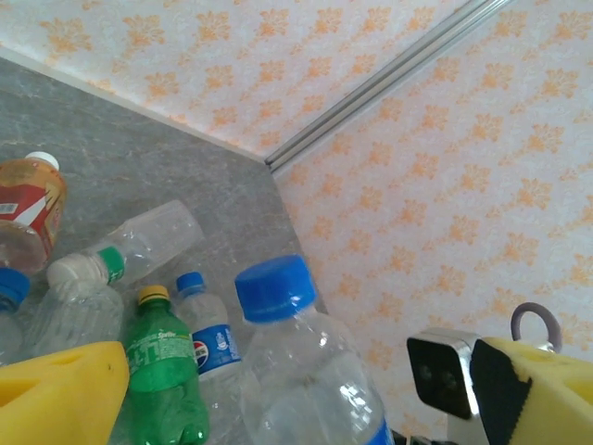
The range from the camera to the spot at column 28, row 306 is 302mm.
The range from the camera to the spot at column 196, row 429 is 292mm.
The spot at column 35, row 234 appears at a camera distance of 269mm.
